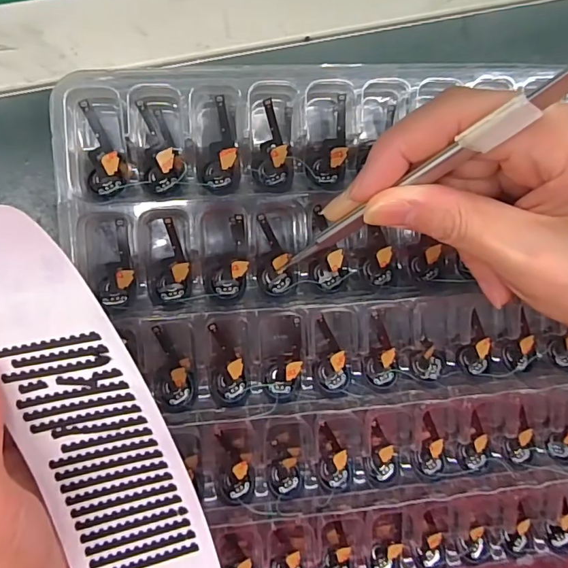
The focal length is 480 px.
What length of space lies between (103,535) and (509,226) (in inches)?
8.15

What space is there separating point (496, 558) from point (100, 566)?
19.7cm

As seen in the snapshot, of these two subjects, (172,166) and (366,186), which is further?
(172,166)

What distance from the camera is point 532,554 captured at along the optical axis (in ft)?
0.895

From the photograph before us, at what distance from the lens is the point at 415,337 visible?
0.241 meters

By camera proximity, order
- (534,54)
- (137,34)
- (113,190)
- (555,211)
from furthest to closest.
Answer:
(534,54) > (137,34) > (113,190) > (555,211)

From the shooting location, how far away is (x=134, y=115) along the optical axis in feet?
0.636

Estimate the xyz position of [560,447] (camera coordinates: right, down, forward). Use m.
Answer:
(0.144, 0.084, 0.267)

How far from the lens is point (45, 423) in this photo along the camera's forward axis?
19.6 centimetres

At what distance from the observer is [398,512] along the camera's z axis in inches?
9.90

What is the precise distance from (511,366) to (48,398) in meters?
0.215

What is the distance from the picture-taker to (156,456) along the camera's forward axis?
0.205 meters

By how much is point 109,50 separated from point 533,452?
0.973ft

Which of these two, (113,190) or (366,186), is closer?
(366,186)

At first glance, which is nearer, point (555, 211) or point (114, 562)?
point (555, 211)

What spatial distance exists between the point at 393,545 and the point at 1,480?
187 millimetres

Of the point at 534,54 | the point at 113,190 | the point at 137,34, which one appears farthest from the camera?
the point at 534,54

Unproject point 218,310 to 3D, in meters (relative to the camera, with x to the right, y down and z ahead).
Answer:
(-0.030, 0.011, 0.220)

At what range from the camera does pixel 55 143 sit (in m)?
0.184

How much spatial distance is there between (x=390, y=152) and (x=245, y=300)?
0.098 meters

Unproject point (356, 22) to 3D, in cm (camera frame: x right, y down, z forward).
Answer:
(3.8, -13.7, 24.0)

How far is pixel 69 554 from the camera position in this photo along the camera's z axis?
21.5 cm

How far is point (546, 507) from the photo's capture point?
0.872 ft
